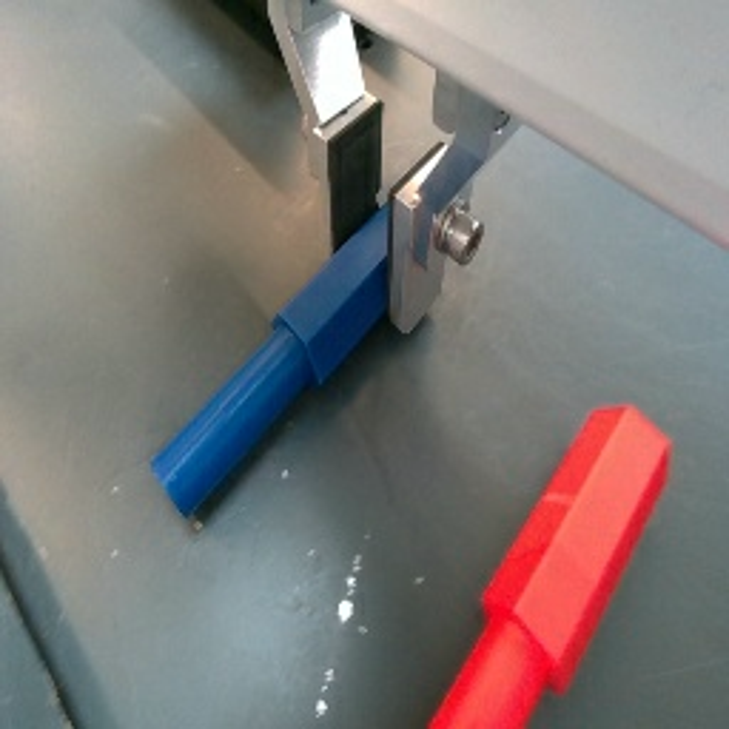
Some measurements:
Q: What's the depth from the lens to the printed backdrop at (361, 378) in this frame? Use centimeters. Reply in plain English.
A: I don't see a printed backdrop.
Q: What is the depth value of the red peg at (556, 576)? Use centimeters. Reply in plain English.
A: Seen from the camera, the red peg at (556, 576) lies at a depth of 10 cm.
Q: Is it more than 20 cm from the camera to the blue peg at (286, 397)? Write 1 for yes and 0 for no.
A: 0
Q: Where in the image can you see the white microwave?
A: I'd need a view that shows the white microwave, and this one doesn't.
